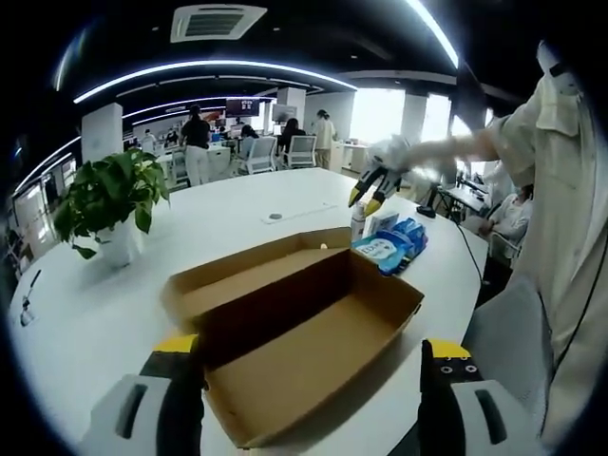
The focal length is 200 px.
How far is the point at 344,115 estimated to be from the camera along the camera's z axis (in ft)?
15.12

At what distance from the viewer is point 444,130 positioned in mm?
3117

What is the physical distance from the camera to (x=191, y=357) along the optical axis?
0.07 meters

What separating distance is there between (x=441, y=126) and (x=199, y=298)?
4.95 meters

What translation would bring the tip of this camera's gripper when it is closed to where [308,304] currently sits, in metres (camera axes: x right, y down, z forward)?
(-0.006, 0.043, 0.197)

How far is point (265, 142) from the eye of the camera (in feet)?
8.00

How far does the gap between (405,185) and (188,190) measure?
9.135 feet

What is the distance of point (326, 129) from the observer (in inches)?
121.96

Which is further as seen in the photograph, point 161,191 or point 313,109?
point 313,109

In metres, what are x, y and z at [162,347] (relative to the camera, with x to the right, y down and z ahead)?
(-0.079, 0.052, 0.073)

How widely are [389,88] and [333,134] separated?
242.5 cm

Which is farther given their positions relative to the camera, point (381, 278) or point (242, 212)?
point (242, 212)

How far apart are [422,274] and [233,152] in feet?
10.52

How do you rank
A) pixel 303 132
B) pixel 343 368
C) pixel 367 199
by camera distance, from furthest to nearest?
1. pixel 303 132
2. pixel 367 199
3. pixel 343 368

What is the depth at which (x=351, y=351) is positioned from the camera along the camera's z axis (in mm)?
267

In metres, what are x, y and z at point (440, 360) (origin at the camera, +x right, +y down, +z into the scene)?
(0.063, 0.056, 0.073)

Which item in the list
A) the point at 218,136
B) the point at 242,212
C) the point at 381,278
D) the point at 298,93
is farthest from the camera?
the point at 298,93

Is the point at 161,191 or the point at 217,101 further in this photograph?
the point at 217,101

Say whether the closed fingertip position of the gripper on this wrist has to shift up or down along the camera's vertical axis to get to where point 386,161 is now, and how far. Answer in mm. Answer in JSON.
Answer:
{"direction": "up", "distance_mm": 234}

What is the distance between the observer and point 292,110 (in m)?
3.11

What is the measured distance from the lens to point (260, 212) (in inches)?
25.37

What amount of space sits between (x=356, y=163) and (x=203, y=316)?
4.89 meters

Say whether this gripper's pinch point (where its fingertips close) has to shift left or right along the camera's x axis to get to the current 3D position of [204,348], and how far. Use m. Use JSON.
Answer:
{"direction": "left", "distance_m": 0.140}

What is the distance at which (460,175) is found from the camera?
1415 mm

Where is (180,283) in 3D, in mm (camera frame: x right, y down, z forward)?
(-240, 65, 303)

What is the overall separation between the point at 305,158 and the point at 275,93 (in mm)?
3976

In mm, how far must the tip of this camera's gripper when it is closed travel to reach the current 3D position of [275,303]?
159
